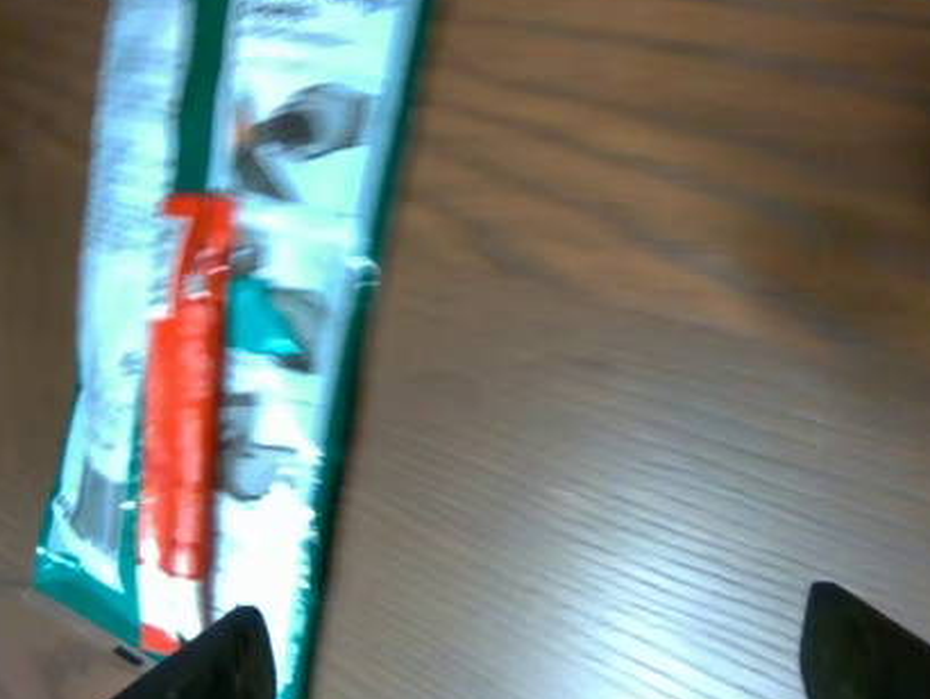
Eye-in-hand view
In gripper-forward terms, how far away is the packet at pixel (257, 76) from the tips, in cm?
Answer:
16.5cm
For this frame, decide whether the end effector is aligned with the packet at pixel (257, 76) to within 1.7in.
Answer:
no
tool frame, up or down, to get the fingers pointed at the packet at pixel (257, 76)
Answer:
up
